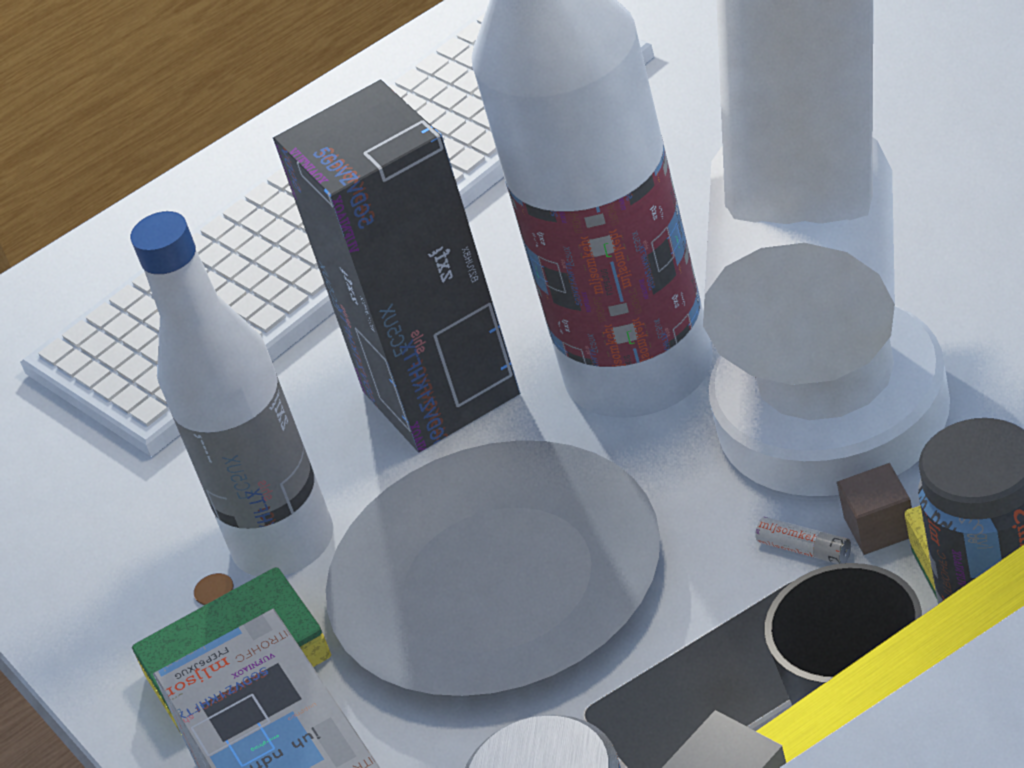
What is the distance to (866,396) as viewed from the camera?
1.515m

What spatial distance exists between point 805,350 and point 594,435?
17.8 centimetres

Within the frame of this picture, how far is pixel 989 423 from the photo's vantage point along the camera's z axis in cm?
133.4

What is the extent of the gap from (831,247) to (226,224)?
1.658ft

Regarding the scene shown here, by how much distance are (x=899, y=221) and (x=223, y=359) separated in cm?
43.5

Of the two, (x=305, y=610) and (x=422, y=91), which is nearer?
(x=305, y=610)

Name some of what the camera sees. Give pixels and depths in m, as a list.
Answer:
- bottle [230, 410]: 1.489 m
- coin [212, 587]: 1.576 m

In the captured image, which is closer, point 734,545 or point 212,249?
point 734,545

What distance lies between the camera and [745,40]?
135.8 cm

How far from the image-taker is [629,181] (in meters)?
1.497

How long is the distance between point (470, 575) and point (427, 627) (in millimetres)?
41

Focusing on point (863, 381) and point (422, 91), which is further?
point (422, 91)

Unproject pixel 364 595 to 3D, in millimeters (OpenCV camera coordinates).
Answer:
(-80, 114, 1532)

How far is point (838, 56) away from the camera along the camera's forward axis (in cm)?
135.9

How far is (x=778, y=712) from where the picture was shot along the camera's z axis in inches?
55.77

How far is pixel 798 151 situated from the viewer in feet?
4.570

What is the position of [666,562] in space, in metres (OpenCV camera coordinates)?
(0.083, 0.095, 1.516)

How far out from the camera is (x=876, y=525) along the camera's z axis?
1.476 meters
